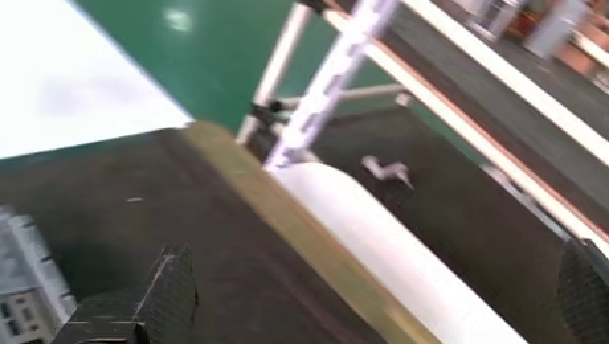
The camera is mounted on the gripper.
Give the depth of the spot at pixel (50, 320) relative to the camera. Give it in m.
Around 0.298 meters.
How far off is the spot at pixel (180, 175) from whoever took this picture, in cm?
Roughly 43.4 centimeters from the viewpoint.
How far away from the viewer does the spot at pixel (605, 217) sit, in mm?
That's 843 millimeters.
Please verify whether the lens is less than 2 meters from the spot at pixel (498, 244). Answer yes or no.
yes
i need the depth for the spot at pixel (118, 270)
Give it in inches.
Approximately 13.8 inches.
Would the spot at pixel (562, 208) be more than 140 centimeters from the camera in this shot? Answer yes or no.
no
